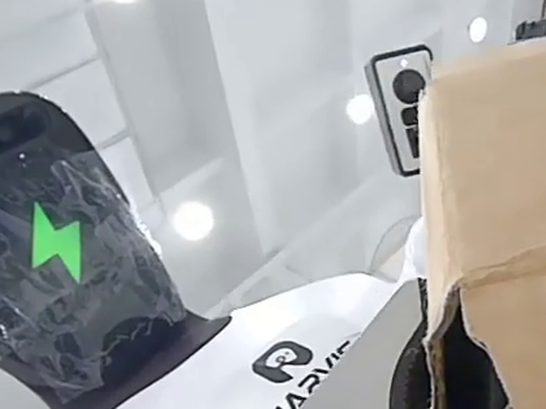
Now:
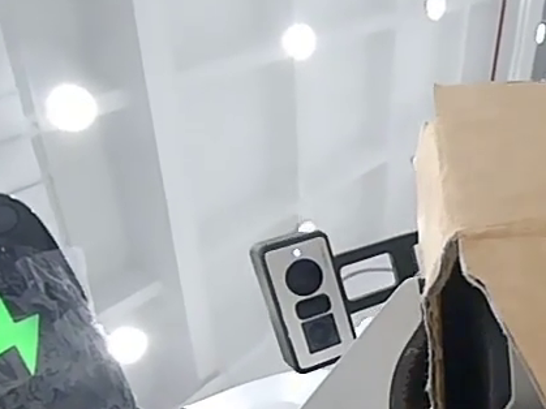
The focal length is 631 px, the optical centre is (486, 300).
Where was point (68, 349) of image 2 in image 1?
[111, 256]
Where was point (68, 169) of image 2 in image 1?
[122, 44]
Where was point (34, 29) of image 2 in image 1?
out of view
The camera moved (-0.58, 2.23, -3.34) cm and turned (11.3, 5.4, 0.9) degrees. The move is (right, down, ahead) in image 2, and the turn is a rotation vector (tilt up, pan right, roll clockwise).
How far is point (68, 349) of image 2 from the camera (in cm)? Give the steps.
Match in image 1: (111, 256)
Lens distortion: small
Without the rotation = (111, 256) rotated by (-11.3, -5.4, -0.9) degrees = (23, 389)
Disparity in x = 23 - 68 = -45 px
Pixels from centre = 23 - 486 = -463 px
Depth = (focal length * move right - pixels from centre * move ahead) / disparity = (631 * (-0.58) - (-463) * (-3.34)) / (-45) = (-365.98 - 1546.42) / (-45) = -1912.4 / (-45) = 42.5 cm
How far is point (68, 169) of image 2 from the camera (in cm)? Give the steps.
Match in image 1: (122, 44)
Lens distortion: too large to triangulate
Estimated depth: about 303.8 cm
